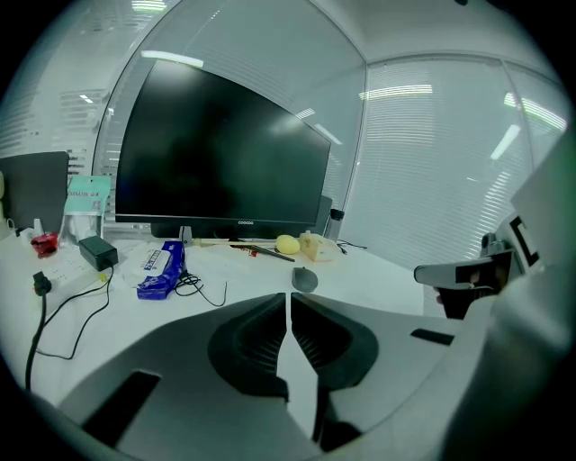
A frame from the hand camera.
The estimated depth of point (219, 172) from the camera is 0.278 m.
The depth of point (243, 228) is 0.488 m.
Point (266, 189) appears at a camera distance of 0.369 m.
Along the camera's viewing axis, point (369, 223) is 0.810 m out.
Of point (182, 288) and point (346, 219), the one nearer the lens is point (182, 288).
